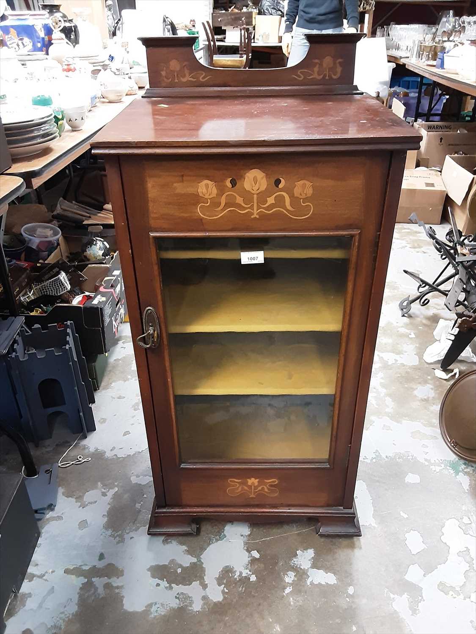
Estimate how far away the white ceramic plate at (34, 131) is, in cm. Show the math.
Opposite edges: (5, 134), (57, 130)
True span: about 14.4 cm
Span in pixels = sqrt((57 - 5)^2 + (134 - 130)^2) = 52 px
Focal length: about 470 px
Depth = focal length * true span / span in pixels = 470 * 14.4 / 52 = 130.2 cm
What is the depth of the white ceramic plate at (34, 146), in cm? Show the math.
Opposite edges: (9, 149), (59, 137)
True span: about 14.4 cm
Span in pixels = sqrt((59 - 9)^2 + (149 - 137)^2) = 51 px
Depth = focal length * true span / span in pixels = 470 * 14.4 / 51 = 132.7 cm
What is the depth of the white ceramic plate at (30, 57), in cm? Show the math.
Opposite edges: (17, 58), (47, 55)
True span: about 13.4 cm
Span in pixels = sqrt((47 - 17)^2 + (58 - 55)^2) = 30 px
Depth = focal length * true span / span in pixels = 470 * 13.4 / 30 = 209.9 cm
